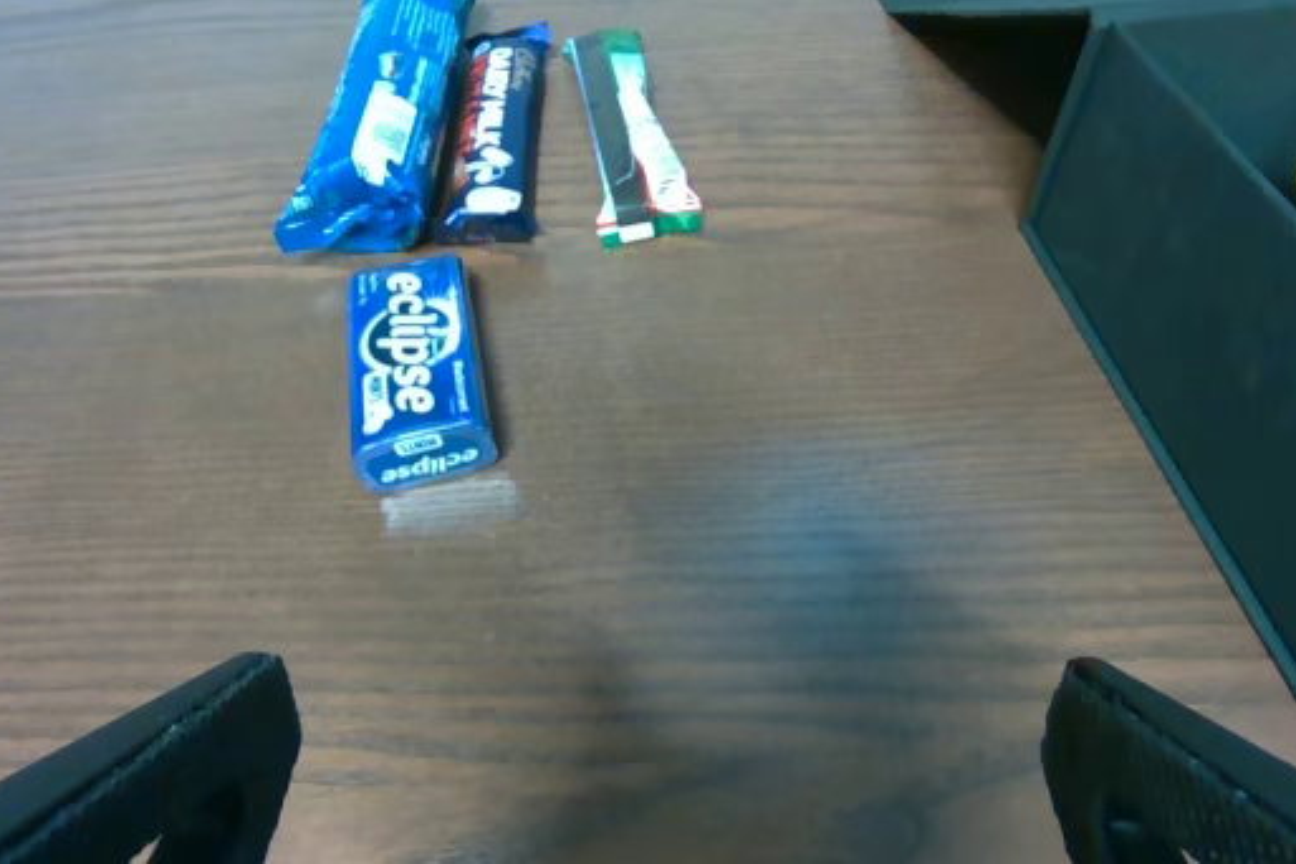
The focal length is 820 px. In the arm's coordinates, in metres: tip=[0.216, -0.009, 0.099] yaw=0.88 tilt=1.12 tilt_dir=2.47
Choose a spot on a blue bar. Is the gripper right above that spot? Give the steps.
Blue bar: at (377, 109)
Going straight down, the gripper lands: below the image
Error right in the image ≈ -0.107 m
Error up in the image ≈ 0.237 m
Image right, in the arm's axes = (cos(yaw), sin(yaw)) = (cos(0.88), sin(0.88)) = (0.637, 0.771)
Image up, in the arm's axes = (-sin(yaw), cos(yaw)) = (-0.771, 0.637)
Move = error right · image right + error up · image up = -0.107 · (0.637, 0.771) + 0.237 · (-0.771, 0.637) = (-0.251, 0.068) m
Goal = tip + move = (0.216, -0.009) + (-0.251, 0.068) = (-0.035, 0.059) m
Length of the move = √((-0.251)² + 0.068²) = 0.260 m
Lined up (within 0.02 m)? 0.260 ≥ 0.02, so no
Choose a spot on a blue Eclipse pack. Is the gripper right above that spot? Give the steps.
Blue Eclipse pack: at (418, 375)
Going straight down, the gripper lands: below the image
Error right in the image ≈ -0.076 m
Error up in the image ≈ 0.127 m
Image right, in the arm's axes = (cos(yaw), sin(yaw)) = (cos(0.88), sin(0.88)) = (0.637, 0.771)
Image up, in the arm's axes = (-sin(yaw), cos(yaw)) = (-0.771, 0.637)
Move = error right · image right + error up · image up = -0.076 · (0.637, 0.771) + 0.127 · (-0.771, 0.637) = (-0.146, 0.022) m
Goal = tip + move = (0.216, -0.009) + (-0.146, 0.022) = (0.070, 0.013) m
Length of the move = √((-0.146)² + 0.022²) = 0.148 m
Lined up (within 0.02 m)? 0.148 ≥ 0.02, so no
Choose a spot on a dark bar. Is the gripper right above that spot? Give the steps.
Dark bar: at (496, 140)
Going straight down, the gripper lands: below the image
Error right in the image ≈ -0.069 m
Error up in the image ≈ 0.249 m
Image right, in the arm's axes = (cos(yaw), sin(yaw)) = (cos(0.88), sin(0.88)) = (0.637, 0.771)
Image up, in the arm's axes = (-sin(yaw), cos(yaw)) = (-0.771, 0.637)
Move = error right · image right + error up · image up = -0.069 · (0.637, 0.771) + 0.249 · (-0.771, 0.637) = (-0.236, 0.105) m
Goal = tip + move = (0.216, -0.009) + (-0.236, 0.105) = (-0.020, 0.096) m
Length of the move = √((-0.236)² + 0.105²) = 0.258 m
Lined up (within 0.02 m)? 0.258 ≥ 0.02, so no
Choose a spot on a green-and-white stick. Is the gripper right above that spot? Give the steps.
Green-and-white stick: at (635, 140)
Going straight down, the gripper lands: below the image
Error right in the image ≈ -0.015 m
Error up in the image ≈ 0.247 m
Image right, in the arm's axes = (cos(yaw), sin(yaw)) = (cos(0.88), sin(0.88)) = (0.637, 0.771)
Image up, in the arm's axes = (-sin(yaw), cos(yaw)) = (-0.771, 0.637)
Move = error right · image right + error up · image up = -0.015 · (0.637, 0.771) + 0.247 · (-0.771, 0.637) = (-0.200, 0.146) m
Goal = tip + move = (0.216, -0.009) + (-0.200, 0.146) = (0.016, 0.137) m
Length of the move = √((-0.200)² + 0.146²) = 0.248 m
Lined up (within 0.02 m)? 0.248 ≥ 0.02, so no
